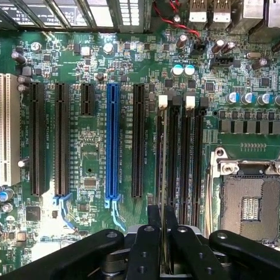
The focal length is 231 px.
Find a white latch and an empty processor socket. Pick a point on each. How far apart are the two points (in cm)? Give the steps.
White latch: at (161, 102), depth ≈ 17.0 cm
Empty processor socket: at (251, 204), depth ≈ 19.0 cm
Gap across the image ≈ 11.2 cm
Depth gap = 19.0 − 17.0 = 2.0 cm
Distance = √(gap across the image² + depth gap²) = √(11.2² + 2.0²) = 11.4 cm
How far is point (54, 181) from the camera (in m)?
0.18
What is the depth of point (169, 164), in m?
0.19
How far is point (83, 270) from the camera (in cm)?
8.6
